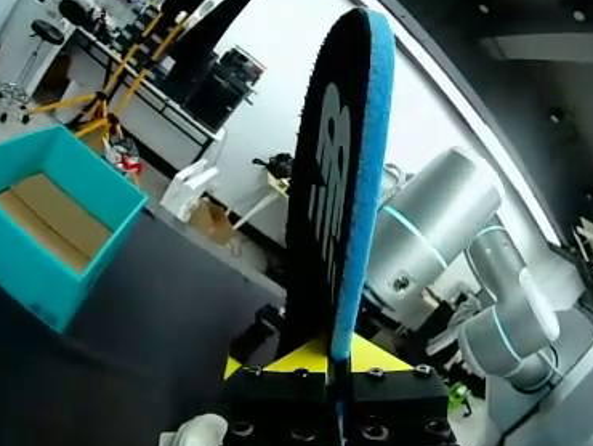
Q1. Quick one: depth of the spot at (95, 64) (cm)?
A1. Roughly 264.3 cm.

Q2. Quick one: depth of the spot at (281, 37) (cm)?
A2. Roughly 278.3 cm.

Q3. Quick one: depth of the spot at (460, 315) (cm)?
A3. Roughly 251.5 cm.

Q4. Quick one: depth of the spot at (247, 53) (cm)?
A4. Roughly 260.3 cm.

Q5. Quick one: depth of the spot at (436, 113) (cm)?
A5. Roughly 326.5 cm.

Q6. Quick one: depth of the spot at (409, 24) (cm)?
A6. Roughly 249.0 cm.

